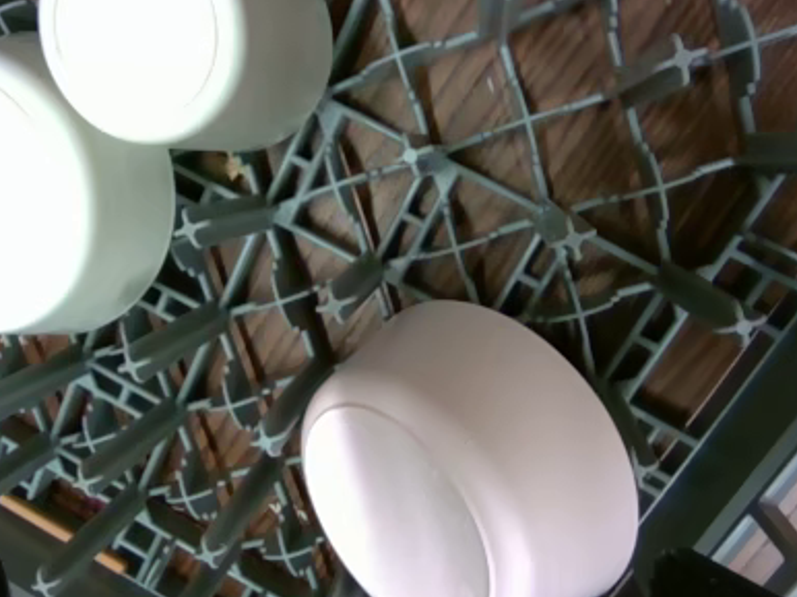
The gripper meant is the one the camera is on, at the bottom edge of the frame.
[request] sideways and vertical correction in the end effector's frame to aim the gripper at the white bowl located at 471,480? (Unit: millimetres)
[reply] 39 millimetres right, 41 millimetres down.
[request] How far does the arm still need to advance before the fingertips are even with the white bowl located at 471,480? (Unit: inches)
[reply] 3.1 inches.
